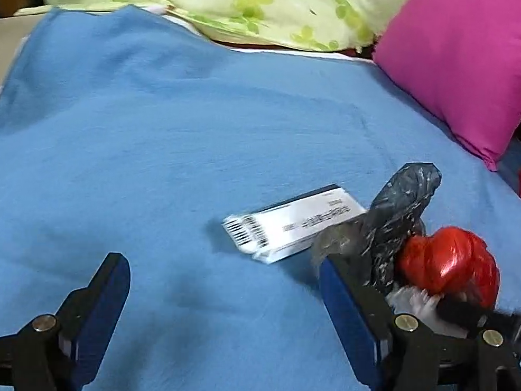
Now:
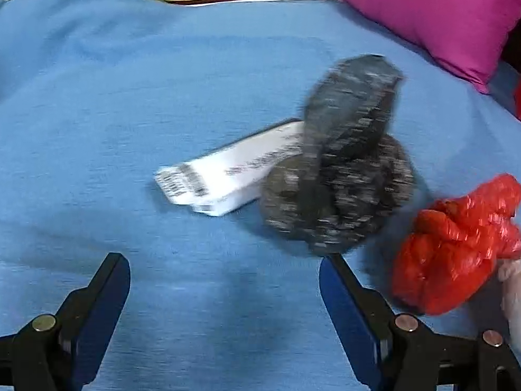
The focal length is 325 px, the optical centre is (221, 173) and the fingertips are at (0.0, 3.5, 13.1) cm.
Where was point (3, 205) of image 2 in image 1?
[50, 217]
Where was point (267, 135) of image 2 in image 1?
[316, 197]
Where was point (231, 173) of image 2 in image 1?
[287, 229]
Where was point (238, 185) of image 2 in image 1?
[291, 240]
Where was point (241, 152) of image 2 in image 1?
[295, 211]
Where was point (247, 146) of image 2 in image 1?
[300, 206]
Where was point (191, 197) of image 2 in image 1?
[254, 246]
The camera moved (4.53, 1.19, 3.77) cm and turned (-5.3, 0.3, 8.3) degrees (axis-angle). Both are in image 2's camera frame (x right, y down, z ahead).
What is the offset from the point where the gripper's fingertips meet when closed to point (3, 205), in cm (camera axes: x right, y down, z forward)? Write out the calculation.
Same point in image 1: (50, 217)
Lens distortion: too large to triangulate
Depth by eye ≈ 22.8 cm
Right of the camera ≈ -18.4 cm
Down from the camera ≈ 2.7 cm
Offset = (right, down, depth) - fingertips = (-18.4, 2.7, 22.8) - (0.0, 3.5, 13.1) = (-18.4, -0.8, 9.7) cm
Is that point where the fingertips would close? no
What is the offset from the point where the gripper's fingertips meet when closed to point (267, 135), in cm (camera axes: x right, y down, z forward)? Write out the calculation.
Same point in image 1: (316, 197)
Lens distortion: small
Without the rotation = (316, 197) rotated by (5.3, -0.3, -8.3) degrees = (314, 153)
Disparity in x = 314 - 267 = 47 px
Pixels from centre = 314 - 221 = 93 px
Depth = (focal length × move right - pixels from centre × move ahead) / disparity = (325 × 4.53 - 93 × 3.77) / 47 = (1472.25 - 350.61) / 47 = 1121.64 / 47 = 23.9 cm
Right of the camera = (x - centre x) × depth / focal length = (267 - 221) × 23.9 / 325 = 3.4 cm
Down from the camera = (y - centre y) × depth / focal length = (135 - 173) × 23.9 / 325 = -2.8 cm
Offset = (right, down, depth) - fingertips = (3.4, -2.8, 23.9) - (0.0, 3.5, 13.1) = (3.4, -6.3, 10.8) cm
Is that point where the fingertips would close? no
